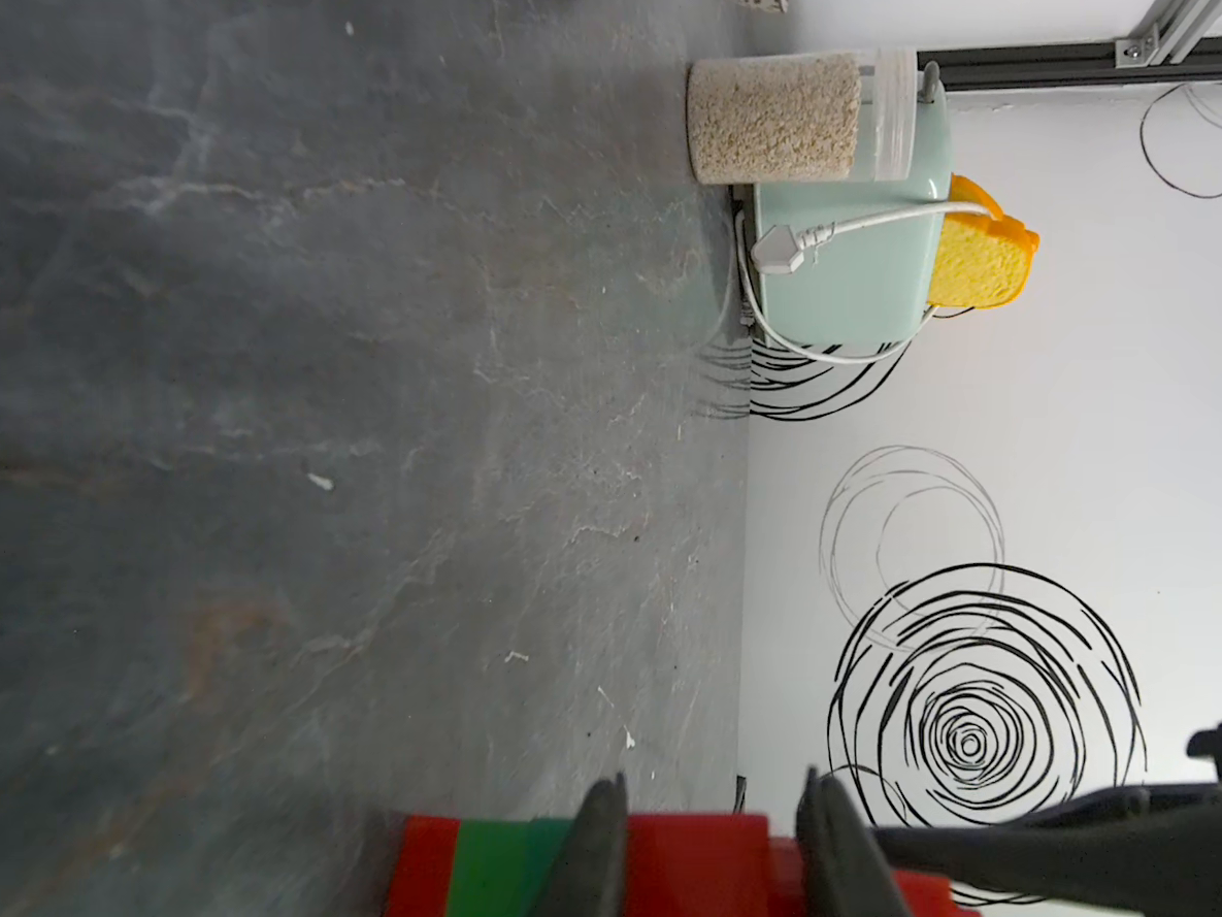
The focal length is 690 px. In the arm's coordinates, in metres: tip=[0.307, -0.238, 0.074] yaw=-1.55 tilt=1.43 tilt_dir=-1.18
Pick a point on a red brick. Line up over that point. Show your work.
Red brick: pixel (695, 906)
Spot straight below the gripper: (711, 807)
Gap right in the image ≈ -0.008 m
Gap up in the image ≈ -0.007 m
Image right, in the arm's axes = (cos(yaw), sin(yaw)) = (cos(-1.55), sin(-1.55)) = (0.021, -1.000)
Image up, in the arm's axes = (-sin(yaw), cos(yaw)) = (1.000, 0.021)
Move = gap right · image right + gap up · image up = -0.008 · (0.021, -1.000) + (-0.007) · (1.000, 0.021) = (-0.007, 0.008) m
Goal = tip + move = (0.307, -0.238) + (-0.007, 0.008) = (0.300, -0.230) m
Distance to move = √((-0.007)² + 0.008²) = 0.011 m
Lined up before moving (within 0.02 m)? 0.011 < 0.02, so yes
